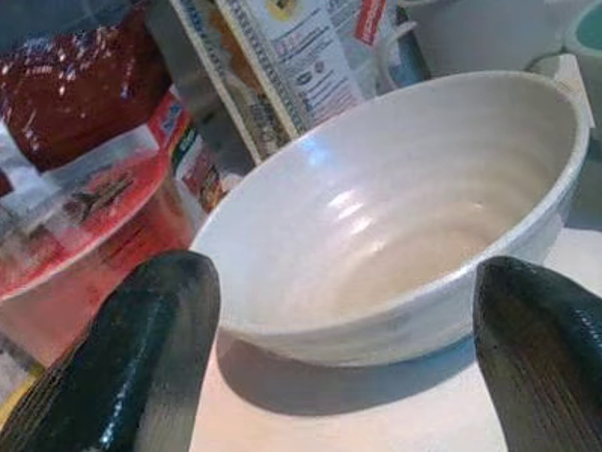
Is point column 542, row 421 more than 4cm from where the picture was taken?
Yes
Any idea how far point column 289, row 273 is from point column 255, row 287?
2.7cm
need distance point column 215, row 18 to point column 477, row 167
19.5cm
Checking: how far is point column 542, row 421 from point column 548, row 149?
17.2cm
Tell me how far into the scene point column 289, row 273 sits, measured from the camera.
29.0cm
